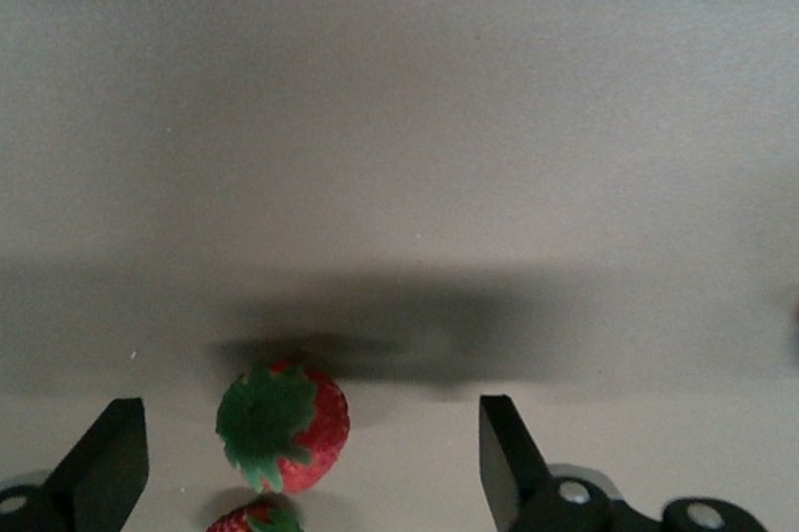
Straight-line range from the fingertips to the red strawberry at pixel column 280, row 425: 1.5 centimeters.
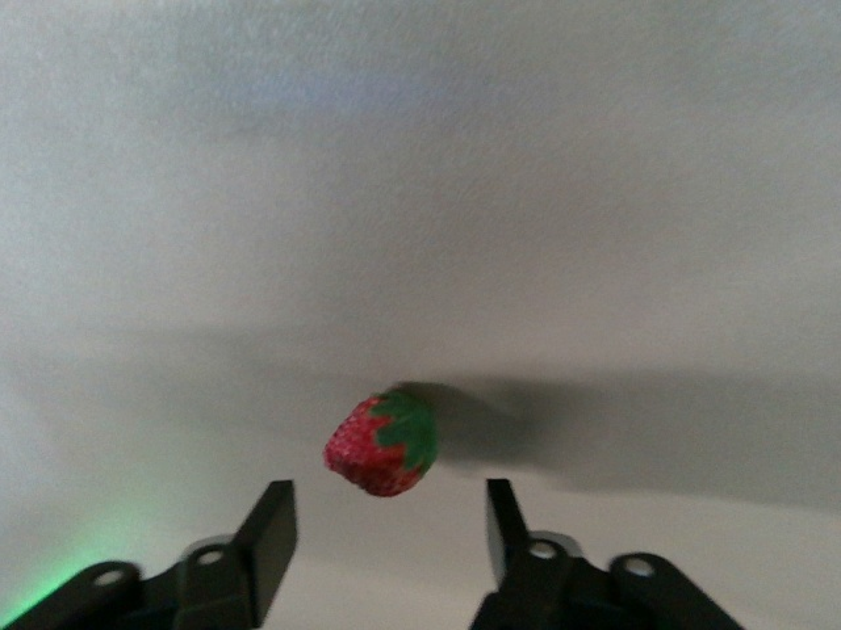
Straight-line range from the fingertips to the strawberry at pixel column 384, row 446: 2.3 centimeters.
